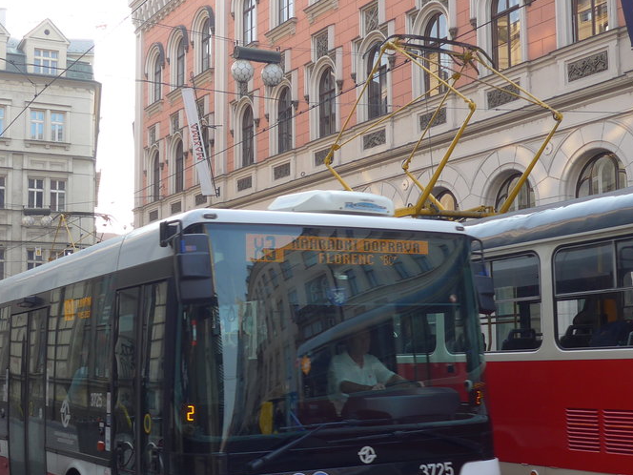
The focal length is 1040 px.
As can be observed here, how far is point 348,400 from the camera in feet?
22.0

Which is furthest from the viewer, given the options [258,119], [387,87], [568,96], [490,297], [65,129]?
[65,129]

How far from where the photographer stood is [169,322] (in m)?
6.76

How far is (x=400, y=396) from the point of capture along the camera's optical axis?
6901 mm

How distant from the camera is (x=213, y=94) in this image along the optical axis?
106ft

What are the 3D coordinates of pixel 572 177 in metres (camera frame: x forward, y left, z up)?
(19.43, -4.73, 1.09)

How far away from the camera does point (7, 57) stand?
56756 mm

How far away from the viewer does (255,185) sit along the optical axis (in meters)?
29.9

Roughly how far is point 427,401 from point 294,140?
2153cm

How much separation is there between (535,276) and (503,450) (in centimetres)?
157

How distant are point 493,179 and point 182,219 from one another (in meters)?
15.3

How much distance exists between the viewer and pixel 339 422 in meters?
6.63

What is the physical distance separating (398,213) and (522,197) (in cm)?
1161

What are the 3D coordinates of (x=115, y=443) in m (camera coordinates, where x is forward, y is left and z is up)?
(7.61, 1.49, -1.52)

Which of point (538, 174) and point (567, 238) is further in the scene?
point (538, 174)

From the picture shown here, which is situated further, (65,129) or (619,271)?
(65,129)

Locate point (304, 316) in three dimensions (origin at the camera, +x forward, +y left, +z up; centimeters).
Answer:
(666, 8, -51)

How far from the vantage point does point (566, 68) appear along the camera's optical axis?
19576 mm

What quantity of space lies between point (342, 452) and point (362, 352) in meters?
0.67

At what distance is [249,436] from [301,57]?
2240 centimetres

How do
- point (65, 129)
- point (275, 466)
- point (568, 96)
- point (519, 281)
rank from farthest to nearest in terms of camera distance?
point (65, 129) → point (568, 96) → point (519, 281) → point (275, 466)

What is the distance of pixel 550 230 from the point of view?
8.92 metres

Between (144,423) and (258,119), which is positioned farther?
(258,119)
